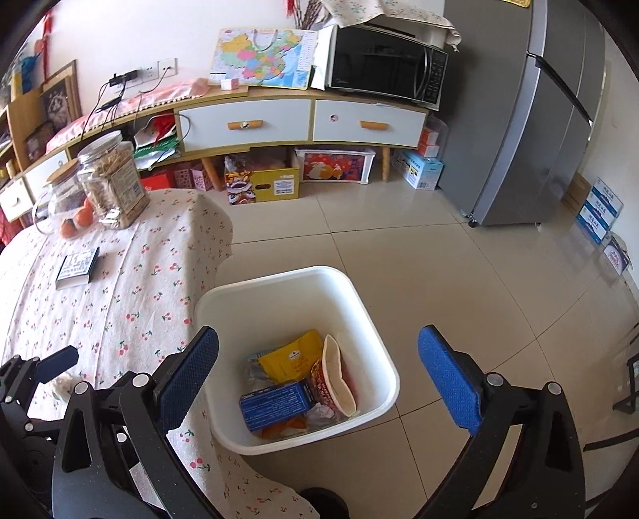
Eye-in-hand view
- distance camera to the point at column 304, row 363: 17 inches
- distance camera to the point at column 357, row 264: 29 inches
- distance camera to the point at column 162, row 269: 11 inches
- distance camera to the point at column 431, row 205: 40 inches
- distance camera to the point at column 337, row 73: 25 inches
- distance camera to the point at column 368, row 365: 12 inches
